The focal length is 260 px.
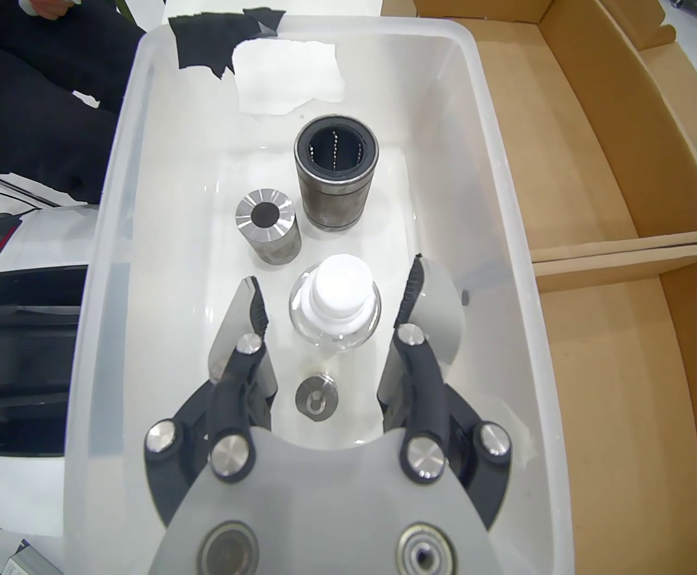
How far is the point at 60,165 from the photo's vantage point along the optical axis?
36.4 centimetres

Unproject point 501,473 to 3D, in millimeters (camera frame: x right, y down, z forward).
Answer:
(39, 48, 58)

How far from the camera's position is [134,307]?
12.8 cm

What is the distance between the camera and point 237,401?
6.8 centimetres

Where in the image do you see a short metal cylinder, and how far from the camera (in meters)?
(268,226), 0.163 meters

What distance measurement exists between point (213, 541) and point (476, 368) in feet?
0.47

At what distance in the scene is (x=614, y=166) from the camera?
23.7 cm

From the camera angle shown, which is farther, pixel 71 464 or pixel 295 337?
pixel 295 337

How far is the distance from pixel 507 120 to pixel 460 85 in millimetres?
145

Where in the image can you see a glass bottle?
(337, 305)

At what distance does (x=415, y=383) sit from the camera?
0.239 feet

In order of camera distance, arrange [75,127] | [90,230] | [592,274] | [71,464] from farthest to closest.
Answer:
[90,230], [75,127], [592,274], [71,464]

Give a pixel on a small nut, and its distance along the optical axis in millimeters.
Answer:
(316, 398), 140 millimeters

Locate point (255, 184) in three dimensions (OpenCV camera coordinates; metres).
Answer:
(-0.074, -0.077, 0.225)

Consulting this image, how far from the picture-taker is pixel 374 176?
0.761ft

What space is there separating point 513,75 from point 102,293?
0.40 metres

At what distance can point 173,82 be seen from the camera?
16.2cm

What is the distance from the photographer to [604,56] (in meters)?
0.23

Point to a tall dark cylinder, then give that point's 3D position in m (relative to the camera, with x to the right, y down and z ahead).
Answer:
[336, 175], at (-0.003, -0.057, 0.151)

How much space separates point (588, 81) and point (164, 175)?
0.41m

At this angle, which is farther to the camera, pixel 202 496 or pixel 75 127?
pixel 75 127
